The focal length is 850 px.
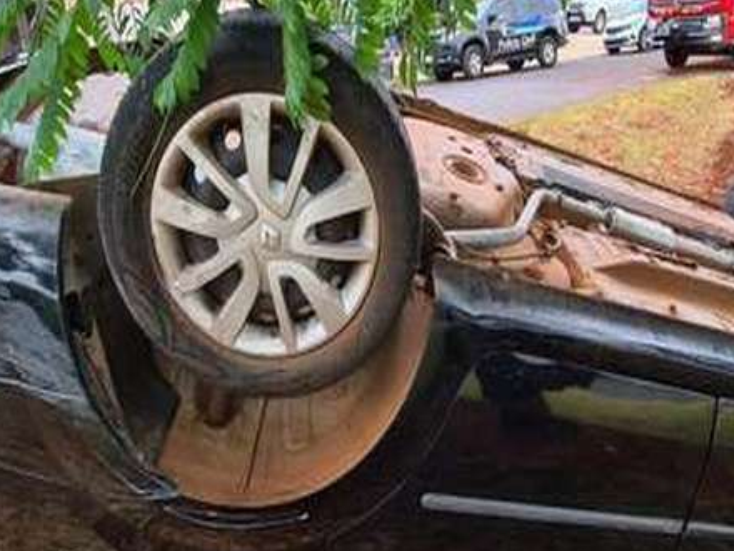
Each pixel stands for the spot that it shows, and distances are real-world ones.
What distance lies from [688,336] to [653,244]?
27.4 inches

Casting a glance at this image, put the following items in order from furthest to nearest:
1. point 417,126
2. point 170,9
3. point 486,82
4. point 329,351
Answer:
point 486,82, point 417,126, point 329,351, point 170,9

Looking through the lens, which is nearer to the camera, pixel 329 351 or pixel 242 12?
pixel 242 12

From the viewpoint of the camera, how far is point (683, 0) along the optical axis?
14.8 metres

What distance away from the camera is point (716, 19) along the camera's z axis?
1442cm

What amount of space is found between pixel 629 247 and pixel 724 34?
1399cm

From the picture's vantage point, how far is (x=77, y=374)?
1.58 metres

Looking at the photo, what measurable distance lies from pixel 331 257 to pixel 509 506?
2.03 feet

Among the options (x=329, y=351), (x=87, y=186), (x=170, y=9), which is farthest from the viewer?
(x=87, y=186)

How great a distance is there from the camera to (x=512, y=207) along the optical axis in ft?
6.99

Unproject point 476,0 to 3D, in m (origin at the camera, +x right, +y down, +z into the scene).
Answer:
(0.15, -0.36, 1.11)

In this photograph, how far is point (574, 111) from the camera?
9.81 metres

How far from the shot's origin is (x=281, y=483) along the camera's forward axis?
1.77 meters

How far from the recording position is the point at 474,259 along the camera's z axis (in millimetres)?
1791

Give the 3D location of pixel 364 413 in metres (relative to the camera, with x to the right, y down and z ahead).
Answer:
(0.00, 0.28, 1.76)

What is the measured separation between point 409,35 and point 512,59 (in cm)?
1912

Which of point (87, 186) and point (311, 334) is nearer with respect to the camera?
point (311, 334)

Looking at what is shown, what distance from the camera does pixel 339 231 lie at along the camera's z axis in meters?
1.57

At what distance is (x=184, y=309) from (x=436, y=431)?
1.69 ft

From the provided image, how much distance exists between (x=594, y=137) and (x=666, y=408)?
22.8 feet

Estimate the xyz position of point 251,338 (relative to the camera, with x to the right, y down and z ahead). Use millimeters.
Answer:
(-206, 113, 1580)

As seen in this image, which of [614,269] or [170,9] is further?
[614,269]

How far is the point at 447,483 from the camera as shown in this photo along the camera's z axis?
5.44 feet
